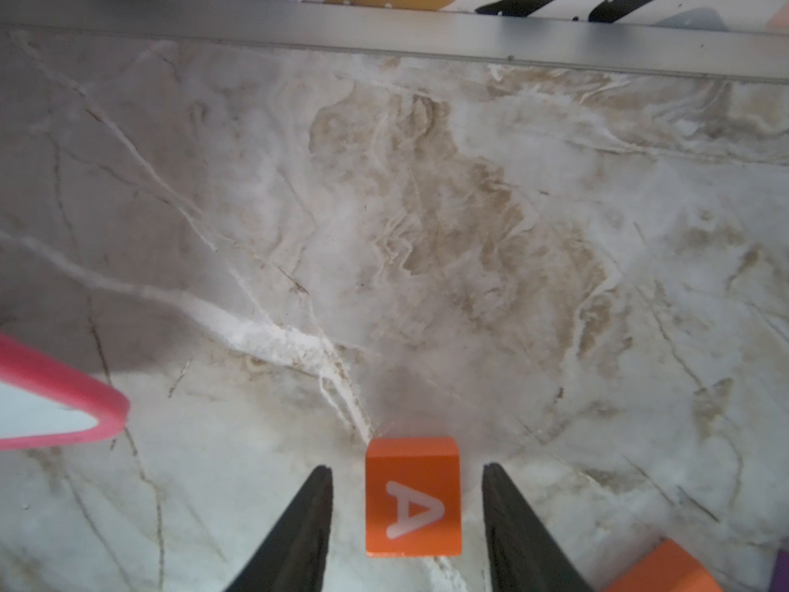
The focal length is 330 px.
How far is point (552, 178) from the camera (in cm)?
12.7
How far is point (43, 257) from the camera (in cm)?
12.4
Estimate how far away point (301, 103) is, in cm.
13.1
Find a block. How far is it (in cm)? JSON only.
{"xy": [413, 467], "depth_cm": 10.4}
